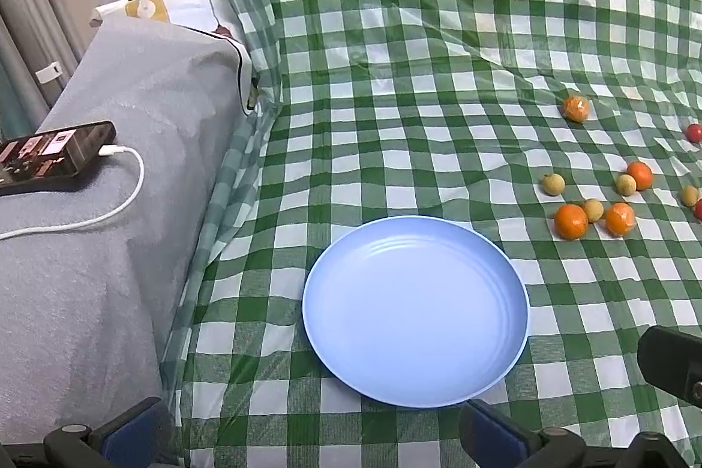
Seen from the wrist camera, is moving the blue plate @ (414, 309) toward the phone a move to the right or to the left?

Left

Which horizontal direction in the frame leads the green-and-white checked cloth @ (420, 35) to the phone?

Left

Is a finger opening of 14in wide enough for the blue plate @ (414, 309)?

Yes

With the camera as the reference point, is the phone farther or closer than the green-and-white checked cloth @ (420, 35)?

Closer

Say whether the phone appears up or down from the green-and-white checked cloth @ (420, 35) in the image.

Down

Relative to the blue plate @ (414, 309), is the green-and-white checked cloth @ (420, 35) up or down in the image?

Up

